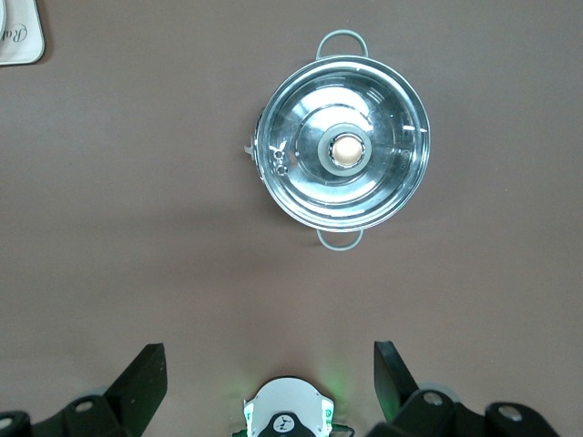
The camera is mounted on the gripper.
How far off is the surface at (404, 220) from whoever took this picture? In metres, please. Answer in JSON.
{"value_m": 0.64}
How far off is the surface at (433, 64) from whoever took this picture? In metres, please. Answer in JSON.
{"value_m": 0.58}
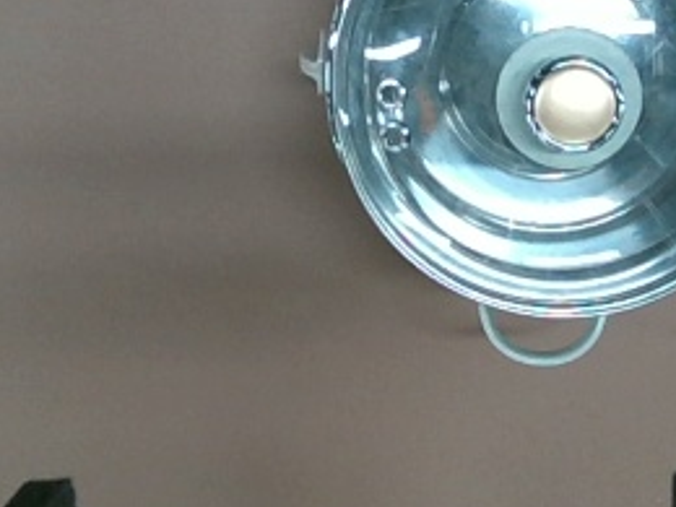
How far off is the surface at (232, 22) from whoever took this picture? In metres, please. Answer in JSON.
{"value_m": 0.64}
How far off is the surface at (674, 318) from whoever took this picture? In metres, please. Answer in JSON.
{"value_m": 0.66}
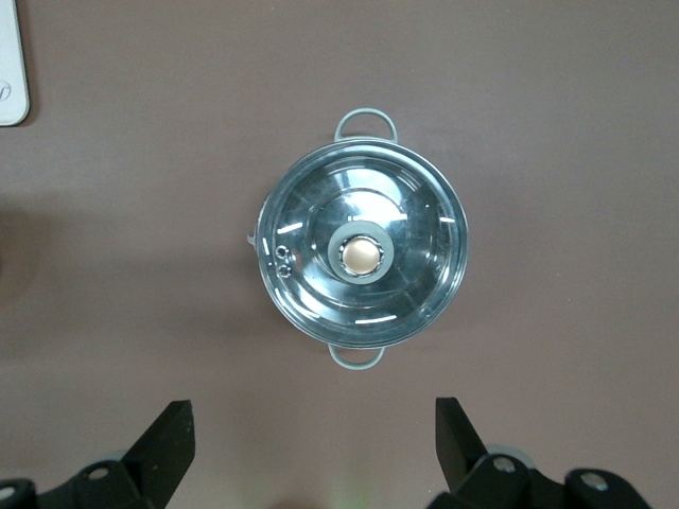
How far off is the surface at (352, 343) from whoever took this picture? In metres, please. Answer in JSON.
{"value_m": 0.48}
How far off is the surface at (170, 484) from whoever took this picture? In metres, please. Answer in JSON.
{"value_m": 0.13}
